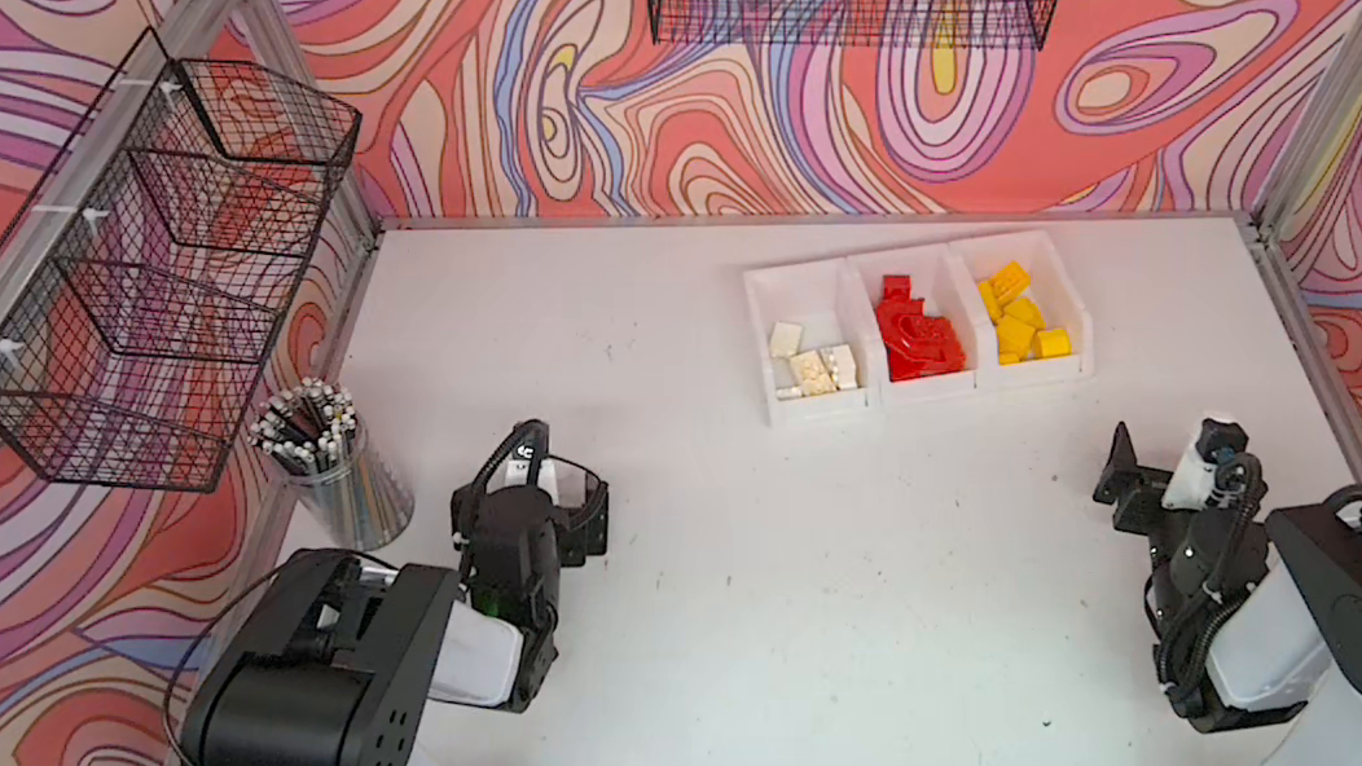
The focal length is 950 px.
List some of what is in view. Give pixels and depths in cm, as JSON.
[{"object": "white lego brick held", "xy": [813, 375], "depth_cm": 106.4}, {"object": "metal cup of pens", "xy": [311, 432], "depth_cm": 85.4}]
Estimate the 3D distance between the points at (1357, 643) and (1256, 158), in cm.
87.1
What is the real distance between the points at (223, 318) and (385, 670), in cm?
38.6
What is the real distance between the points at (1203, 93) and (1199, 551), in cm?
66.2
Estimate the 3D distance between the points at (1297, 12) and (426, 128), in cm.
103.1
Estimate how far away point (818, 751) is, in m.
0.817
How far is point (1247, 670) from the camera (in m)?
0.670
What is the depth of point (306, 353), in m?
1.143
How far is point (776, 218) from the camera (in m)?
1.294
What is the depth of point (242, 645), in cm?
48.2
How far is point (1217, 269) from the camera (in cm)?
123.3
